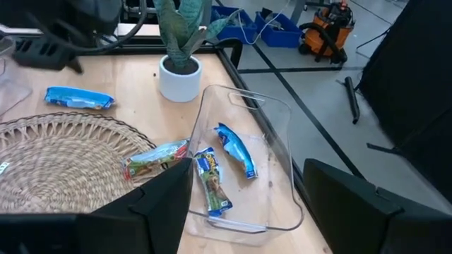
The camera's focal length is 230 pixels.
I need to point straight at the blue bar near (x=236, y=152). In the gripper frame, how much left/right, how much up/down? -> 8 millimeters to the right, 137 millimeters down
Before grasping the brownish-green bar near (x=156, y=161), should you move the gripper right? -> no
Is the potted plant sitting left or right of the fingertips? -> left
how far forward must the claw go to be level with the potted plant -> 404 millimeters
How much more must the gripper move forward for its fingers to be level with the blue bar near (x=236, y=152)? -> 286 millimeters
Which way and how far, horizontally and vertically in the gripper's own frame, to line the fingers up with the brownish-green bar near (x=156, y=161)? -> 127 millimeters to the left, 129 millimeters down
